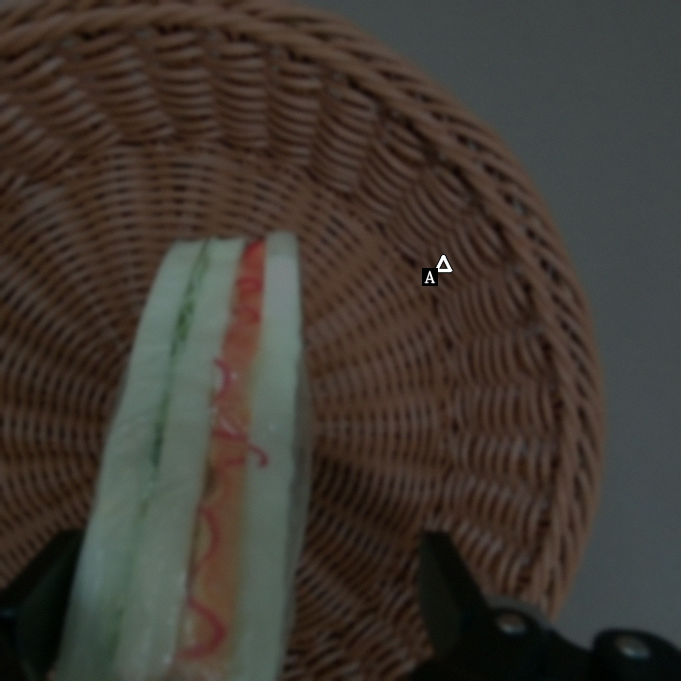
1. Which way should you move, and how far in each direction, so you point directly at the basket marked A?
0.07 m right and 0.08 m up
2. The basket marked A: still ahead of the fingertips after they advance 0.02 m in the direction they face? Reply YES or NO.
YES
